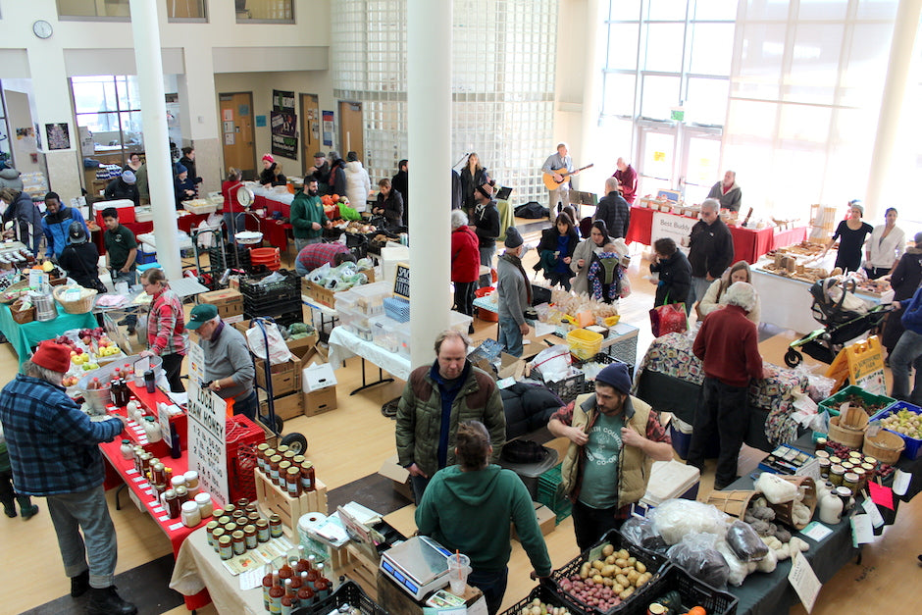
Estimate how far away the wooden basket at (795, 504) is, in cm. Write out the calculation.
Endpoints: (797, 476), (797, 530)
Real size: about 33.3 cm
Size in the image = 530 - 476 = 54 px
Focal length: about 730 px
Distance = focal length * real size / size in the image = 730 * 33.3 / 54 = 450.2 cm
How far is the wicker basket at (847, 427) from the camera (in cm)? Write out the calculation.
Endpoints: (858, 407), (848, 447)
Real size: about 30.4 cm
Size in the image = sqrt((858 - 848)^2 + (447 - 407)^2) = 41 px
Distance = focal length * real size / size in the image = 730 * 30.4 / 41 = 541.3 cm
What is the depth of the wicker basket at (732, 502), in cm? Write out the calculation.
Endpoints: (708, 496), (758, 496)
Real size: about 31.4 cm
Size in the image = 758 - 708 = 50 px
Distance = focal length * real size / size in the image = 730 * 31.4 / 50 = 458.4 cm
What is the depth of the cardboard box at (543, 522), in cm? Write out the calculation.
Endpoints: (513, 527), (555, 527)
Real size: about 32.6 cm
Size in the image = 555 - 513 = 42 px
Distance = focal length * real size / size in the image = 730 * 32.6 / 42 = 566.6 cm
